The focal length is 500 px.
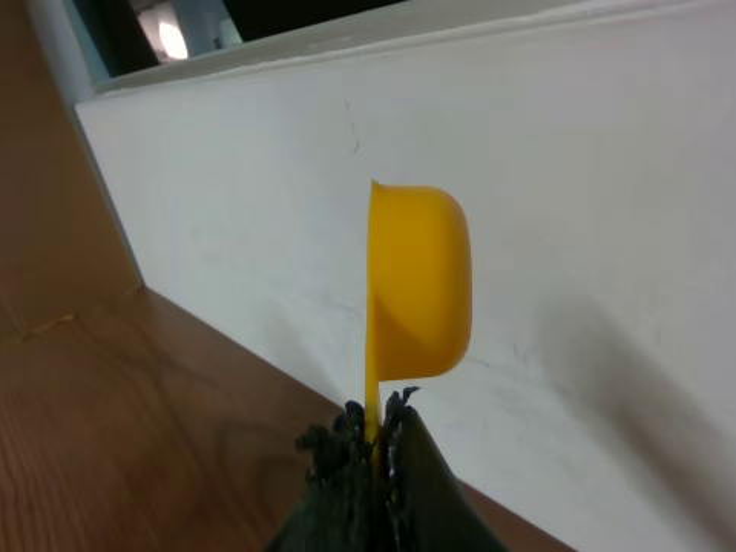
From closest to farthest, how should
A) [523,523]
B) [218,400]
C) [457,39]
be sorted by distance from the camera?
[457,39] < [523,523] < [218,400]

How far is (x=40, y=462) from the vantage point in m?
0.553

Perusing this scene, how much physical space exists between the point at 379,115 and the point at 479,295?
137mm

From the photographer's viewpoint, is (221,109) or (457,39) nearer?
(457,39)

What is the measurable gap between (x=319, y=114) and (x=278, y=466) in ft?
1.094

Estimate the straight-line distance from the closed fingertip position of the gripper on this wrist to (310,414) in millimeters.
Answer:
474

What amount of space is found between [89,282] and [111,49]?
40.7cm

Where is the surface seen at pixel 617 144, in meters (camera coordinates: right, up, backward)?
(0.115, 0.061, -0.230)

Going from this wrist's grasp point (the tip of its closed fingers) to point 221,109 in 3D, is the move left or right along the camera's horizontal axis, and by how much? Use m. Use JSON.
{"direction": "left", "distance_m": 0.142}

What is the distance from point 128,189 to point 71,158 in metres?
0.143

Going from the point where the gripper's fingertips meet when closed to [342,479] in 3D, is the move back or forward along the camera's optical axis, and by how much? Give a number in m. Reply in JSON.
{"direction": "back", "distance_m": 0.021}

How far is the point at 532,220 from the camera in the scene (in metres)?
0.279

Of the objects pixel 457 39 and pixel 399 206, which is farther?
pixel 457 39

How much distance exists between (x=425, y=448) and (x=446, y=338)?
0.091 feet

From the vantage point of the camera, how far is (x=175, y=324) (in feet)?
2.636

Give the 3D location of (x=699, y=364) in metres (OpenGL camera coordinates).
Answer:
(0.162, -0.043, -0.244)

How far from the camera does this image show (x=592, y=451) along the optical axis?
315 mm

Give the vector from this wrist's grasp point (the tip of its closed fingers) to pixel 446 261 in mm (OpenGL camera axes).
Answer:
(17, 37, -5)

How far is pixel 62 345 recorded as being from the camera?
0.799 metres

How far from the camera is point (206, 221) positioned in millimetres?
620

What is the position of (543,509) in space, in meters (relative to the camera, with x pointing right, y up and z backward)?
(0.131, -0.175, -0.373)

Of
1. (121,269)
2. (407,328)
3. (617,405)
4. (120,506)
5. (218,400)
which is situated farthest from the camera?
(121,269)

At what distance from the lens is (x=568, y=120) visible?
9.54 inches

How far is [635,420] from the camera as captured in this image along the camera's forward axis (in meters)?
0.284

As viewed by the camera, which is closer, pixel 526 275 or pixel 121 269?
pixel 526 275

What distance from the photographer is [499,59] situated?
0.255m

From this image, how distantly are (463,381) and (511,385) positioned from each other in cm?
4.4
